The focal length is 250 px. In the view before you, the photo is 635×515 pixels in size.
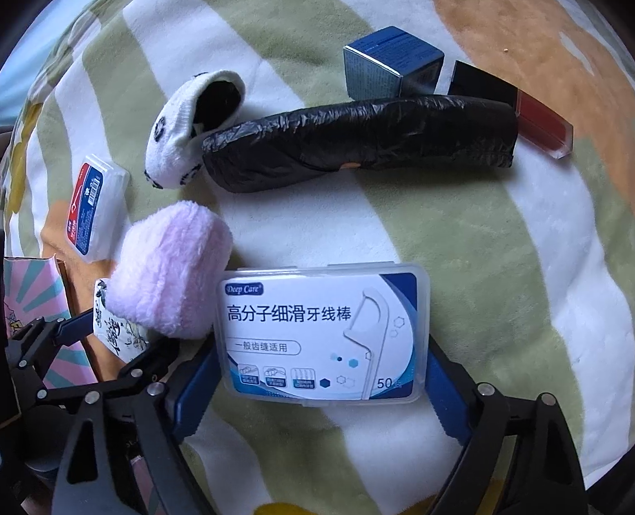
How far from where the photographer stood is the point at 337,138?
0.092 m

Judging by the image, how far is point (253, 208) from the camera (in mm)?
121

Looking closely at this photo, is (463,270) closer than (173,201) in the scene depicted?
Yes

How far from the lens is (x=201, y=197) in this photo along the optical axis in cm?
12.6

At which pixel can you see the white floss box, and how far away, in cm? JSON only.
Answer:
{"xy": [323, 331], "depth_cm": 8.5}

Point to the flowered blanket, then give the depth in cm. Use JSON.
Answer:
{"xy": [501, 243], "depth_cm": 9.6}

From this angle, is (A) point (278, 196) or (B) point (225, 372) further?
(A) point (278, 196)

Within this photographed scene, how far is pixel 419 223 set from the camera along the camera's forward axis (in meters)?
0.105

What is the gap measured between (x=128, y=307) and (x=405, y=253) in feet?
0.404

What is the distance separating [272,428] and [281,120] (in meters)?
0.152

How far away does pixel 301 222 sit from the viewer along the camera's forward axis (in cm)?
11.6

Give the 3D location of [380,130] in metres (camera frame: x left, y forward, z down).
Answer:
(-0.024, 0.087, -0.050)

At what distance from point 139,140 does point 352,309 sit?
181 millimetres

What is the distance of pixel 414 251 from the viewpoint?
0.106m

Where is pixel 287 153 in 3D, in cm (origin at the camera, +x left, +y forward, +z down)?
(1.2, 9.8, -4.4)

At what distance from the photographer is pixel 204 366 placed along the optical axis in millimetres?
82

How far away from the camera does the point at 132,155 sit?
13.4 cm

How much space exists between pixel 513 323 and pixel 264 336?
0.116 meters
